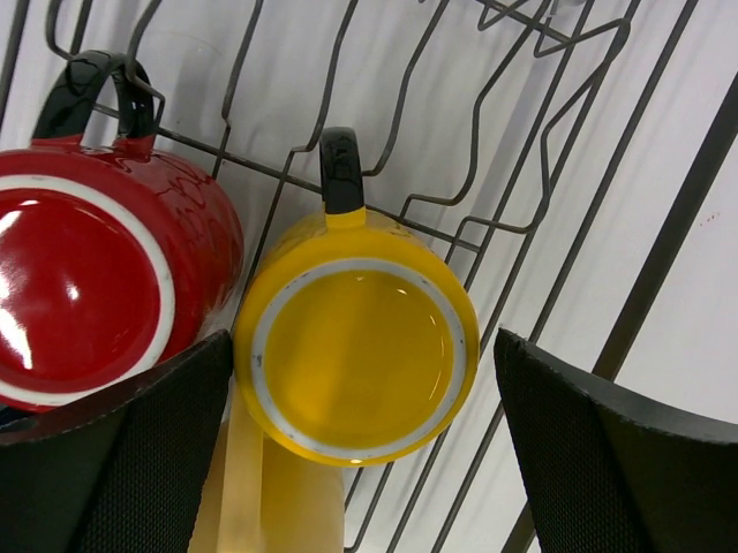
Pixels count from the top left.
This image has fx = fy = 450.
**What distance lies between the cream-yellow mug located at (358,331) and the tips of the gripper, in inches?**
0.3

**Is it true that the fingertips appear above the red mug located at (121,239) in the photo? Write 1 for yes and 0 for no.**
0

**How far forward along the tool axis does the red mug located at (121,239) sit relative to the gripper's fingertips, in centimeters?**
1.0

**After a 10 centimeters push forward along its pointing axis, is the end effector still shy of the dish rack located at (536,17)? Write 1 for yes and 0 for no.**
1

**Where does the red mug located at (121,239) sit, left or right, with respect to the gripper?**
left

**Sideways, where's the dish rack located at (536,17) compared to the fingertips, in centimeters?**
right: 8.6

